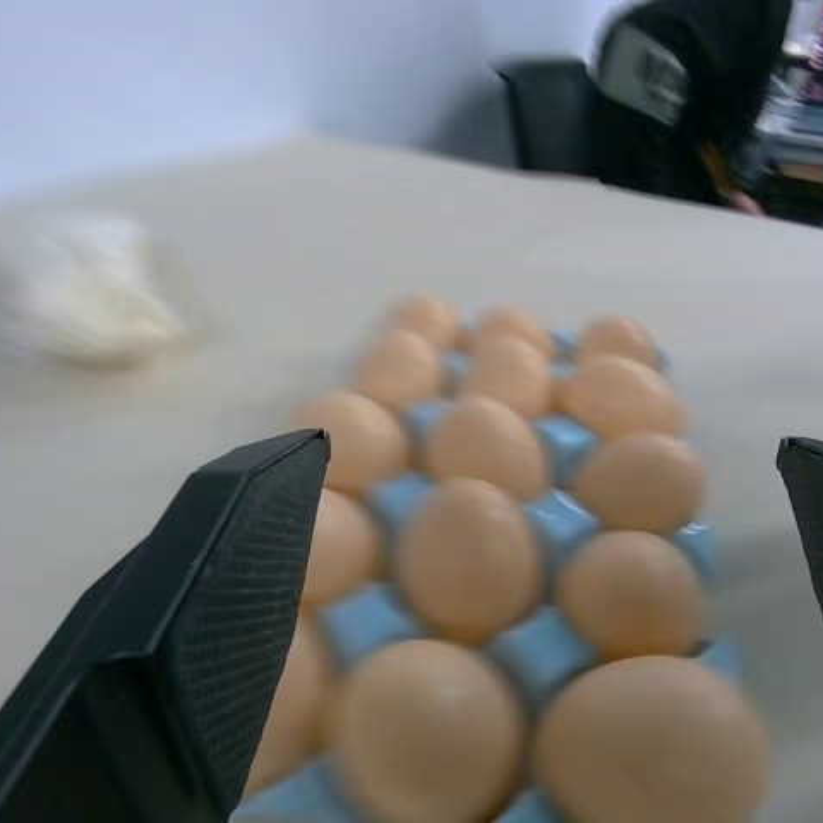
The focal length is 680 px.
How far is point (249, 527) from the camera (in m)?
0.07
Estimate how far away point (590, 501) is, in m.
0.22
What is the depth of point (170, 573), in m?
0.06
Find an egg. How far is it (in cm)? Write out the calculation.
Location: (431, 729)
Edges: (338, 731), (523, 731)
Span in the image = 523 − 338 = 185 px
Real span ≈ 4.0 cm
Distance from the camera = focal length × real span / span in the image = 680 × 4.0 / 185 = 14.7 cm
